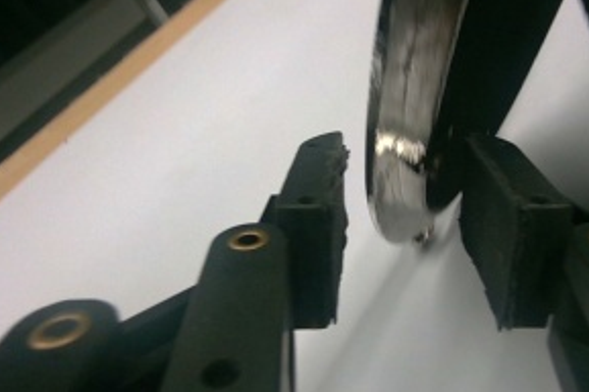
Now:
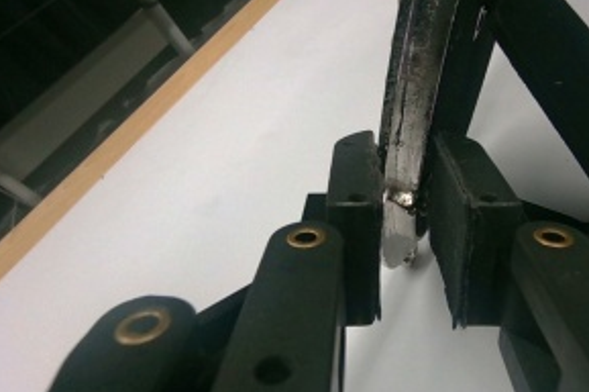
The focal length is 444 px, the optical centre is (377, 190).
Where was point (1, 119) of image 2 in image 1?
out of view
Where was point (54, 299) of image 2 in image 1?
[2, 271]
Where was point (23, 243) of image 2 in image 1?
out of view
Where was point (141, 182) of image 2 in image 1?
[108, 147]
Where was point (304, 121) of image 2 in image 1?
[293, 84]
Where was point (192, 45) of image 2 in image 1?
[172, 20]
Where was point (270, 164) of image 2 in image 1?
[253, 129]
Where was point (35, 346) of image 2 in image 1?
out of view
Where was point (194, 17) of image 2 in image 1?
out of view
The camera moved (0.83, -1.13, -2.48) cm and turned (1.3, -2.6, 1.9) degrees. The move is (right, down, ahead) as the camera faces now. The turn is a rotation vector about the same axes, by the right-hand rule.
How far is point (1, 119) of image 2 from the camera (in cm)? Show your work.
Same point in image 1: out of view, so can't triangulate
Estimated depth ≈ 137.7 cm
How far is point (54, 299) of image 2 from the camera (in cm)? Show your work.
Same point in image 1: (2, 271)
Lens distortion: small
Without the rotation = (2, 271) rotated by (-1.3, 2.6, -1.9) degrees = (37, 290)
Shift in x = 37 - 54 = -17 px
Pixels from centre = 37 - 377 = -340 px
Depth = (focal length * move right - pixels from centre * move ahead) / shift = (444 * 0.83 - (-340) * (-2.48)) / (-17) = (368.52 - 843.2) / (-17) = -474.68 / (-17) = 27.9 cm
